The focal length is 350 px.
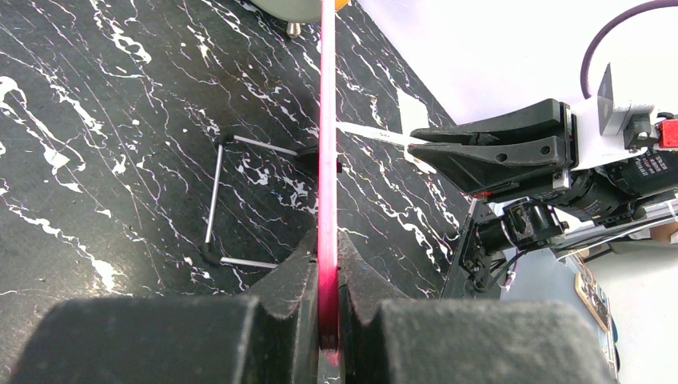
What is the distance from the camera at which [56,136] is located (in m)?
0.302

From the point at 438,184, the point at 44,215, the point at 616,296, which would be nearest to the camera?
the point at 44,215

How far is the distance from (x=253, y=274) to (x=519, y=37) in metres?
0.685

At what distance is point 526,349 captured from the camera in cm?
3.0

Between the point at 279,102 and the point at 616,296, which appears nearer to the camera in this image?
the point at 279,102

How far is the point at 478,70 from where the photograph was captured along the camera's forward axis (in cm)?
75.4

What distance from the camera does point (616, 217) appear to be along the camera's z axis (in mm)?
358

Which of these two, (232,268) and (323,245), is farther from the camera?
(232,268)

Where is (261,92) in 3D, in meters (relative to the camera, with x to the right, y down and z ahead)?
(-0.098, -0.141, 0.473)

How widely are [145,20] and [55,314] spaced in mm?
473

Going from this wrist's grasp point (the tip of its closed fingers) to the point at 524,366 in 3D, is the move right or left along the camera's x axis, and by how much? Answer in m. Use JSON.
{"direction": "right", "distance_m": 0.019}

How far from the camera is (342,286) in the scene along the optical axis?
0.088 meters

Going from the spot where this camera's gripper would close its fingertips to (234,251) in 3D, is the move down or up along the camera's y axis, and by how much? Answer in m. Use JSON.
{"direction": "down", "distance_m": 0.041}

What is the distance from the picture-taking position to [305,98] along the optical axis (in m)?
0.524

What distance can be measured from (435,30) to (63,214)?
0.745 metres

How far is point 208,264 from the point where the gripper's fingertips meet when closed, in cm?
23.1

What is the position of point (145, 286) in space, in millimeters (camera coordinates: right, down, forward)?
(-164, 79, 300)

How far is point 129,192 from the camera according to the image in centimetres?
32.1

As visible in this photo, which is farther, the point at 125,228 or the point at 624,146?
the point at 125,228

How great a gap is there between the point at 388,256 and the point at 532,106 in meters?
0.279

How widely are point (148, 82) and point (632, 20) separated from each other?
78.0cm

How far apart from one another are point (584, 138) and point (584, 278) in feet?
2.773

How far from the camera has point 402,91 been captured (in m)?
0.718

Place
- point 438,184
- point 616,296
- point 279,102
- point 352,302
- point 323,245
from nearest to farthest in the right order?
point 352,302 < point 323,245 < point 279,102 < point 438,184 < point 616,296

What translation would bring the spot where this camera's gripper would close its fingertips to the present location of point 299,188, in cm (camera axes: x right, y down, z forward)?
(-4.1, -2.7, 29.8)

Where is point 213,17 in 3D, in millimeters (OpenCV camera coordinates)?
(-165, -246, 474)

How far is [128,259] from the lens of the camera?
300 mm
